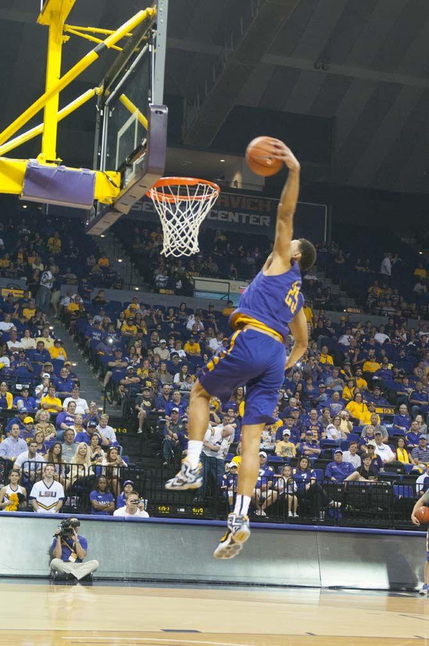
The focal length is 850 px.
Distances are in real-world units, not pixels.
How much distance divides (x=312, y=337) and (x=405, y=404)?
15.0 feet

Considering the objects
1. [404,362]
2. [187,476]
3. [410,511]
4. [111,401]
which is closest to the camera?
[187,476]

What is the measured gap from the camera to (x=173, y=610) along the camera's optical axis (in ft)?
28.3

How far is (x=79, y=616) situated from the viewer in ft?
24.5

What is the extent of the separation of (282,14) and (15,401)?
12.4m

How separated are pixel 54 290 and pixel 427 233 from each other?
1858cm

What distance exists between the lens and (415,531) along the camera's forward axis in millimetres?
14406

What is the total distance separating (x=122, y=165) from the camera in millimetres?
9156

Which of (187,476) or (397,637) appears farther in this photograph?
(397,637)

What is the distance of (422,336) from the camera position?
27.2m

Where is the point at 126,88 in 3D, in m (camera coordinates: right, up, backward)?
(-0.98, 2.61, -9.50)

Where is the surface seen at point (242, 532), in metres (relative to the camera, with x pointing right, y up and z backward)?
(0.18, -1.37, -5.59)

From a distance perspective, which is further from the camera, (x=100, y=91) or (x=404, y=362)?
(x=404, y=362)

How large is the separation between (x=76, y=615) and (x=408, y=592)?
25.0 feet

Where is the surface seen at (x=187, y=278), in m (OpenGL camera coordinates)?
(-0.90, 1.48, -28.16)

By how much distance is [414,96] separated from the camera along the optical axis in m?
31.7

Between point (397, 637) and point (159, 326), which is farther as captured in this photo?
point (159, 326)

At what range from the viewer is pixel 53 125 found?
9133 mm

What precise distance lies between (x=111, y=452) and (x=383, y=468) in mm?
5745

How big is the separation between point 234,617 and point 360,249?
2717 centimetres

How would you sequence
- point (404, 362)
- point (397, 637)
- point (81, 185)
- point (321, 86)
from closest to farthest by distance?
point (397, 637)
point (81, 185)
point (404, 362)
point (321, 86)

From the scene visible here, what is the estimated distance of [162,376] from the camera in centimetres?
1927

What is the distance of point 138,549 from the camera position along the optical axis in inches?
506
